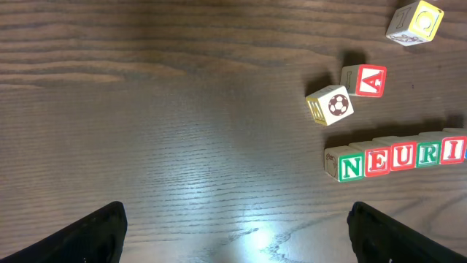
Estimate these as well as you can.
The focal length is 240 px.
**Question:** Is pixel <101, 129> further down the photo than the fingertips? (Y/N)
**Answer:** N.

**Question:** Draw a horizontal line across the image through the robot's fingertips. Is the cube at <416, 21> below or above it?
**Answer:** The cube at <416, 21> appears above the robot's fingertips in the image.

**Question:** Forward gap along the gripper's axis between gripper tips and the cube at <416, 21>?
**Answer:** Close to 7.1 in.

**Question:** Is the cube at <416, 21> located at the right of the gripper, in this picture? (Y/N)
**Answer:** Y

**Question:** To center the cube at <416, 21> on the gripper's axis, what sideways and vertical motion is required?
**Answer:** The gripper should go 6.9 in right and 2.7 in up.

